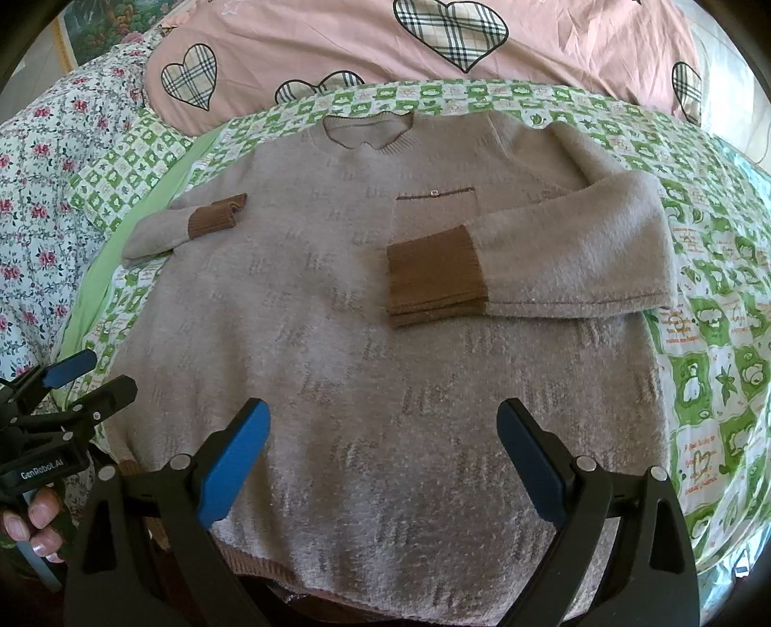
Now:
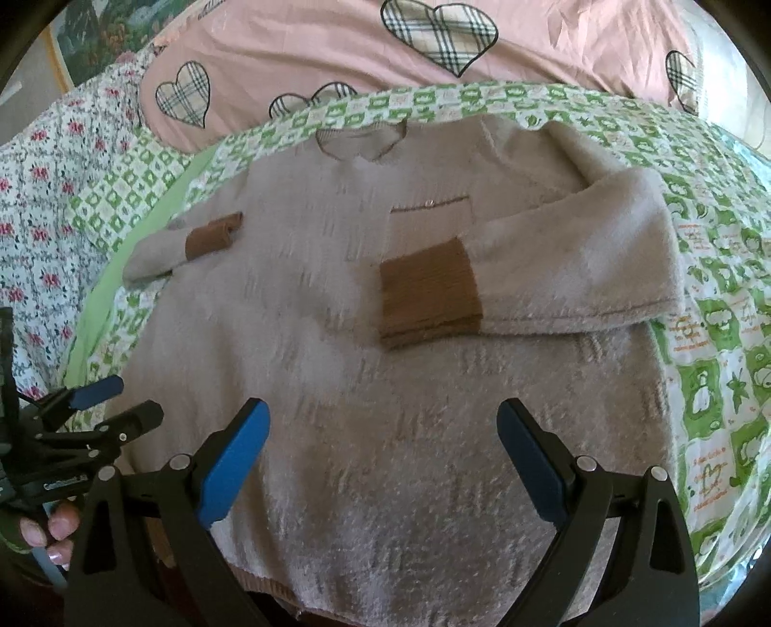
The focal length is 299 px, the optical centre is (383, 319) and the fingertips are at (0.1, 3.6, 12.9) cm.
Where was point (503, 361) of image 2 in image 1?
[506, 343]
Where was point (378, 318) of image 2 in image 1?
[385, 299]
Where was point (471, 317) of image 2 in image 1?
[475, 300]
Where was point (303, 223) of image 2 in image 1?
[309, 207]
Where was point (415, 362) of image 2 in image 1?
[421, 341]
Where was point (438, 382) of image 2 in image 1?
[444, 361]
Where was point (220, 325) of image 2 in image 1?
[223, 304]
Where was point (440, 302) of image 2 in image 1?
[447, 285]
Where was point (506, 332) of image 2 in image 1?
[510, 314]
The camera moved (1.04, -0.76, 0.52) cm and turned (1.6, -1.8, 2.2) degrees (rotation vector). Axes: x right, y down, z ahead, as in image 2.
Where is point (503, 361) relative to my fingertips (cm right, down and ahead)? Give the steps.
Match in image 1: (506, 343)
Lens distortion: too large to triangulate
Estimated depth ~ 14.9 cm
Right of the camera ~ 6.4 cm
Down from the camera ~ 2.3 cm
Offset = (right, down, depth) - fingertips = (6.4, 2.3, 14.9) - (0.1, 3.6, 12.9) = (6.3, -1.3, 2.0) cm
Would the fingertips close on that exact spot? no
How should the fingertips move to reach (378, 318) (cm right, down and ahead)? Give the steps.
Match in image 1: (385, 299)
Lens distortion: small
With the camera's turn undone = (385, 299) rotated by (-1.6, 1.8, -2.2) degrees = (394, 307)
Parallax in x = 394 - 378 = 16 px
Pixels from centre = 394 - 383 = 11 px
Depth = (focal length * move right - pixels from centre * move ahead) / parallax = (299 * 1.04 - 11 * 0.52) / 16 = (310.96 - 5.72) / 16 = 305.24 / 16 = 19.1 cm
Right of the camera = (x - centre x) * depth / focal length = (378 - 383) * 19.1 / 299 = -0.3 cm
Down from the camera = (y - centre y) * depth / focal length = (318 - 319) * 19.1 / 299 = -0.1 cm
Offset = (right, down, depth) - fingertips = (-0.3, -0.1, 19.1) - (0.1, 3.6, 12.9) = (-0.4, -3.7, 6.2) cm
Would the fingertips close on that exact spot? no
